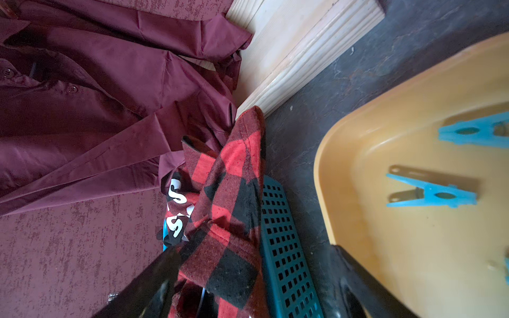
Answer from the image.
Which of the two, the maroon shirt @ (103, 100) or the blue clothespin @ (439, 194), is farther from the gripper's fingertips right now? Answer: the maroon shirt
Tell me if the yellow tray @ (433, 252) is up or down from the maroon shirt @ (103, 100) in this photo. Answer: down
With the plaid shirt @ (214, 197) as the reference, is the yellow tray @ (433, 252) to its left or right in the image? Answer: right
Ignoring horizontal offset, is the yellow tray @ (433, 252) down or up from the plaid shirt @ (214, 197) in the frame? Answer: down
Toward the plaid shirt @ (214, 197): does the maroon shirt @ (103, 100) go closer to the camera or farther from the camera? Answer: closer
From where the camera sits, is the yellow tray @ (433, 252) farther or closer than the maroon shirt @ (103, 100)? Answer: closer
